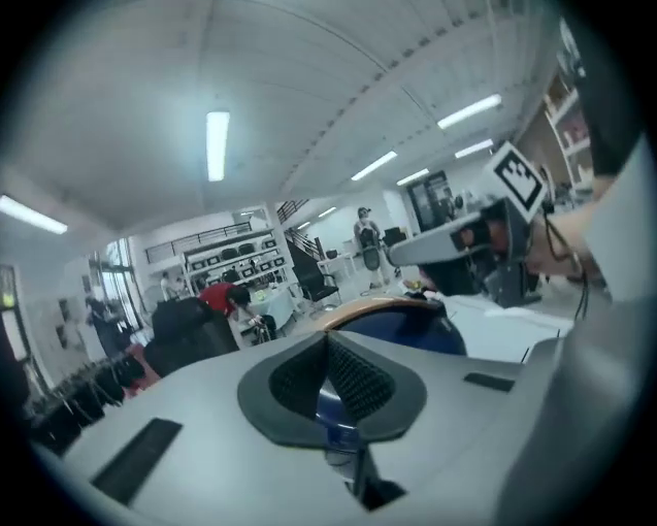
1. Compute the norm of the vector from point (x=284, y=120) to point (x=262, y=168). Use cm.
About 113.9 centimetres
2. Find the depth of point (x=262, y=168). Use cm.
About 244.3 centimetres
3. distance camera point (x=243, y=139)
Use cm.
About 157.3 centimetres
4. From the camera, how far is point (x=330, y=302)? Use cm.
About 307.7 centimetres
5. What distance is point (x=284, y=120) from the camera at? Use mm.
About 1510 millimetres
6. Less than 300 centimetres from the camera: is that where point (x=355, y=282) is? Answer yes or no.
No
